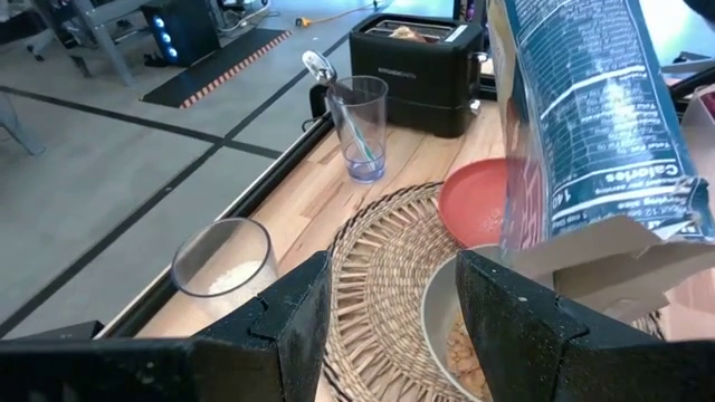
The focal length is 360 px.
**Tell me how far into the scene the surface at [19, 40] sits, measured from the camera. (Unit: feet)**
12.1 ft.

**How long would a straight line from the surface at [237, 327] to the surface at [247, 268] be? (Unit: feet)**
1.0 ft.

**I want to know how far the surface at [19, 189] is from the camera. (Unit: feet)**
6.7 ft.

